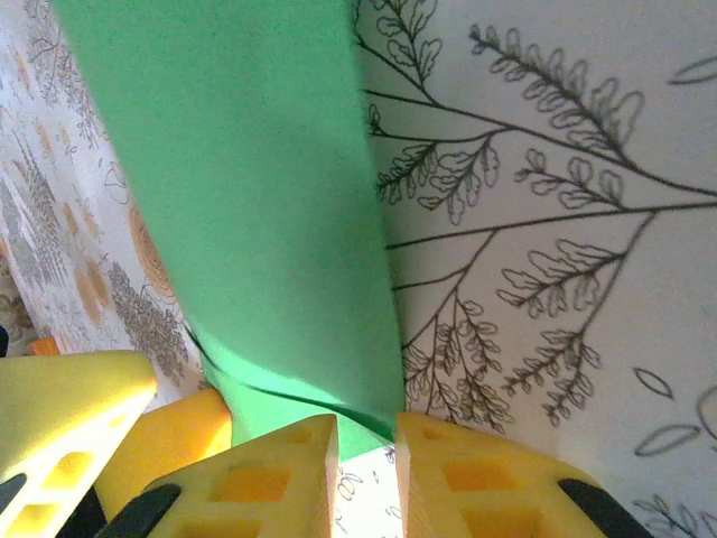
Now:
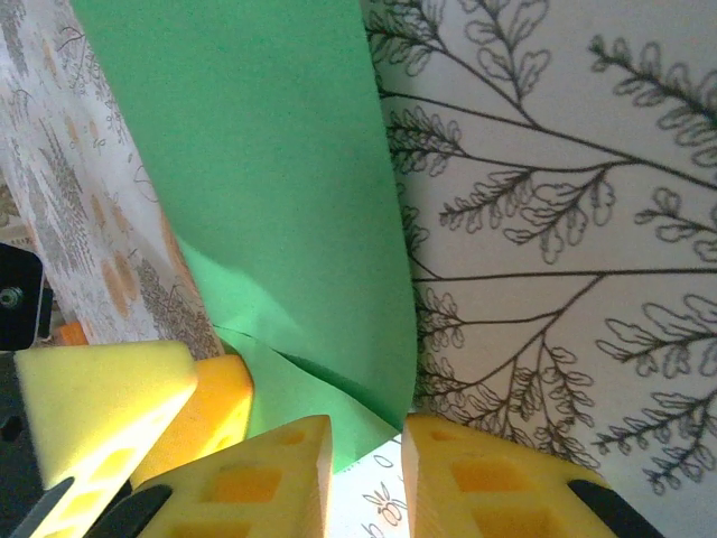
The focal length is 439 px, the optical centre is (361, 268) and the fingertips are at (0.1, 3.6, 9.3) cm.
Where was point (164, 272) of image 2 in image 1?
[133, 274]
